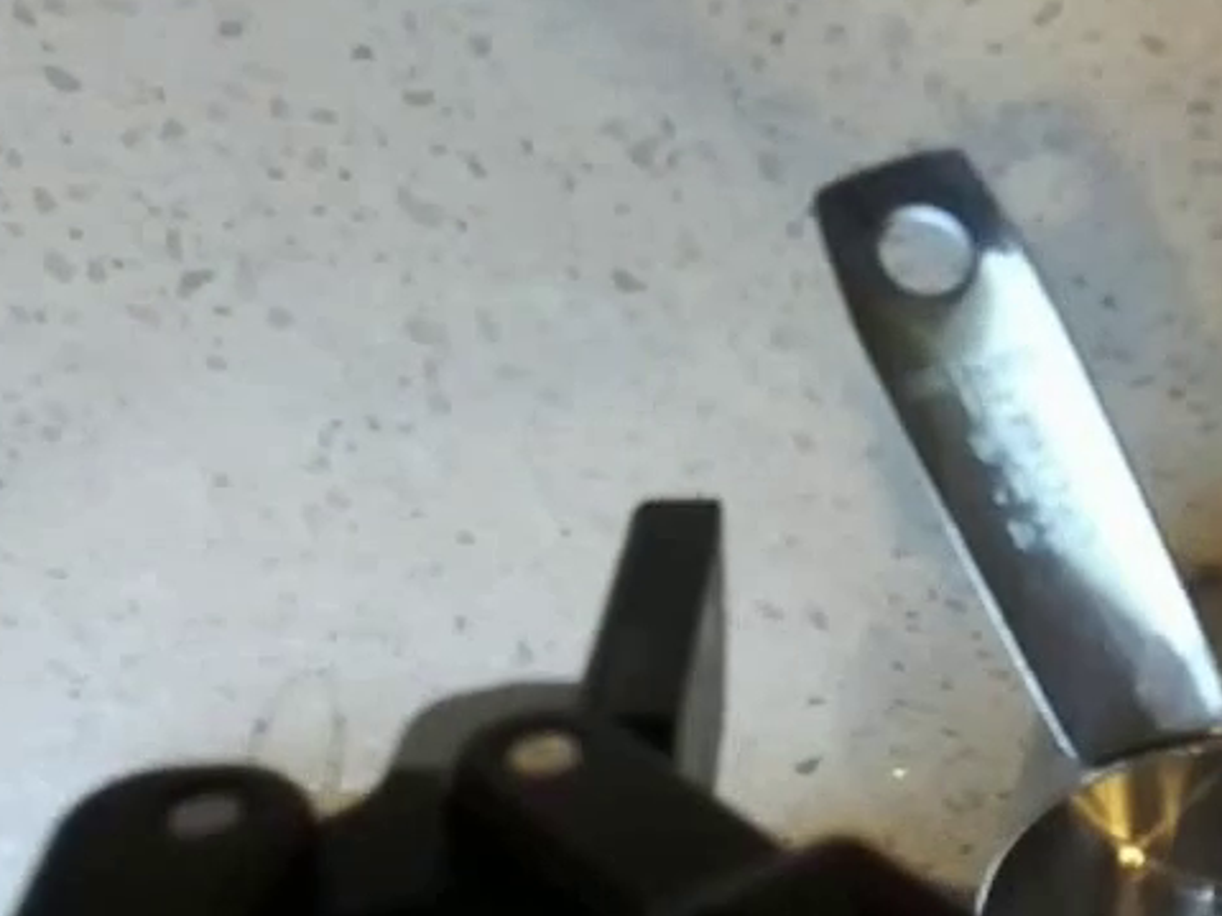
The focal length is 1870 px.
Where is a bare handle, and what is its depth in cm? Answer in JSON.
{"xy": [945, 292], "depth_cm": 18.1}
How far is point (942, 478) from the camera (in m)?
0.188
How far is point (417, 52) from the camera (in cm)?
19.3
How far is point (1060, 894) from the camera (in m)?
0.212
